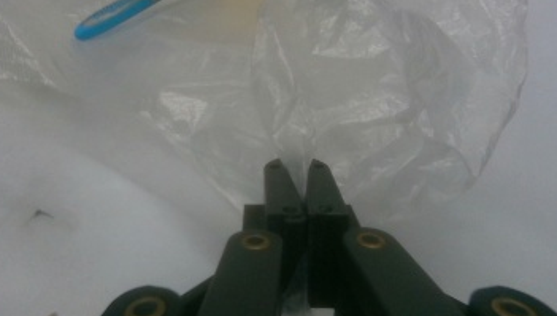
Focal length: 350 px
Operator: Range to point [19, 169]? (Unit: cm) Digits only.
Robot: 17.3
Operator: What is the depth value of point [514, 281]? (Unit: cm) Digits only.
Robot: 16.3
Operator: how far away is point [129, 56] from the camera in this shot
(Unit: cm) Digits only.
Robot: 21.0
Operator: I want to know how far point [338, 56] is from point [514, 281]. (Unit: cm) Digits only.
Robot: 13.4
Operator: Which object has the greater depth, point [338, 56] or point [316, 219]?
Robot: point [338, 56]
